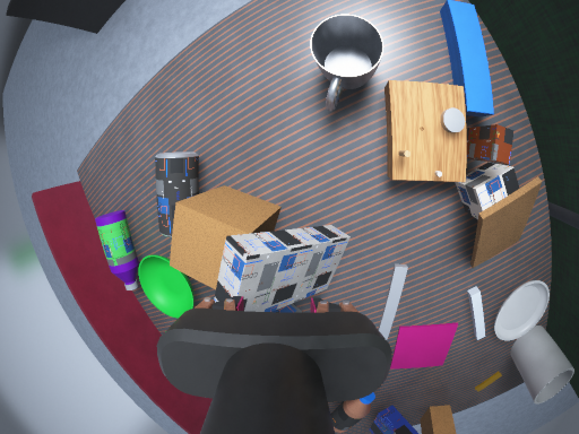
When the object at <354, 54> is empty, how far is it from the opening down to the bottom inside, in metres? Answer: Around 0.077 meters
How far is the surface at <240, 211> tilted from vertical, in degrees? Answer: Around 0 degrees
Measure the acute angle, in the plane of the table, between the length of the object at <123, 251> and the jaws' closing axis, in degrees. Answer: Around 81 degrees
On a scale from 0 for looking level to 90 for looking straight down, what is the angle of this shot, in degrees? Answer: Around 69 degrees
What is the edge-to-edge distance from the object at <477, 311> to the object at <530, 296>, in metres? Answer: Around 0.021 meters
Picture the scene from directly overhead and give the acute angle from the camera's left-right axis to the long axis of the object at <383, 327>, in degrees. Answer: Around 88 degrees
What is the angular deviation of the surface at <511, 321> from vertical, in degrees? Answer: Around 90 degrees
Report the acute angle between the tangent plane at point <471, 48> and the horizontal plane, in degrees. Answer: Around 0 degrees
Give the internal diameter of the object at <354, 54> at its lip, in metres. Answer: Around 0.072 meters
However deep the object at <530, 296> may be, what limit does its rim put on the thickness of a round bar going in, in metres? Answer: Around 0.124 meters
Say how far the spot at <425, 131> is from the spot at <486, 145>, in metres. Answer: Around 0.073 meters
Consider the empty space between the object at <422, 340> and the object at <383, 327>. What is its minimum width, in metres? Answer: Around 0.016 meters
